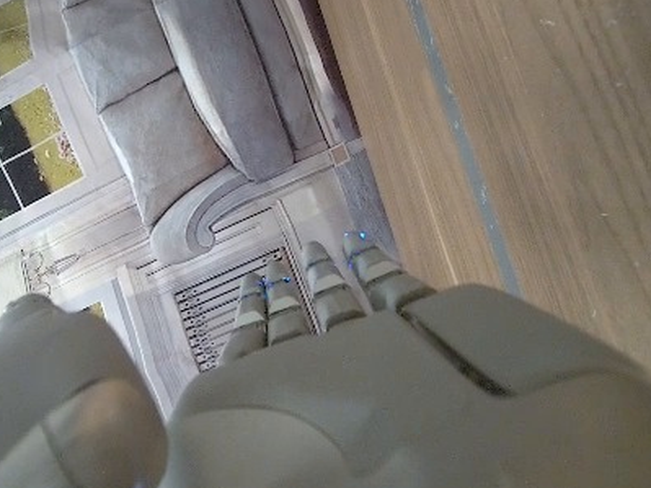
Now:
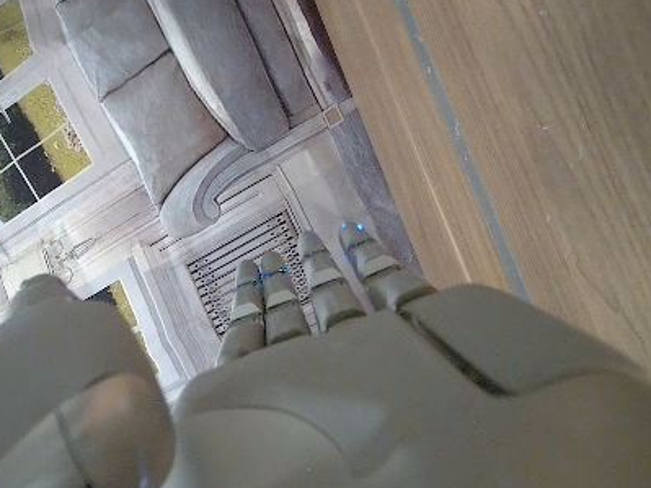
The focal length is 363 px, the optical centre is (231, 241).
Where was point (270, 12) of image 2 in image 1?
[282, 42]
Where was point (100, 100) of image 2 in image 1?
[98, 112]
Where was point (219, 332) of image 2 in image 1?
[202, 369]
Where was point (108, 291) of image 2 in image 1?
[87, 312]
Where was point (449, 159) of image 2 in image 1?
[469, 220]
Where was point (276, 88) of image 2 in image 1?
[283, 120]
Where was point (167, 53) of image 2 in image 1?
[173, 71]
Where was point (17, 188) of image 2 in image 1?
[0, 194]
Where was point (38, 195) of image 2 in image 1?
[22, 203]
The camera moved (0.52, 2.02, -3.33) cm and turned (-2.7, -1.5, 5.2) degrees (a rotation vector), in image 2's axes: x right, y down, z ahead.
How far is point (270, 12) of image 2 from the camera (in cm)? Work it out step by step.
In image 1: (282, 42)
Lens distortion: small, but non-square pixels can throw off triangulation
Estimated depth ≈ 57.5 cm
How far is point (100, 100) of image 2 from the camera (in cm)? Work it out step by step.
In image 1: (98, 112)
Lens distortion: small, but non-square pixels can throw off triangulation
Estimated depth ≈ 62.5 cm
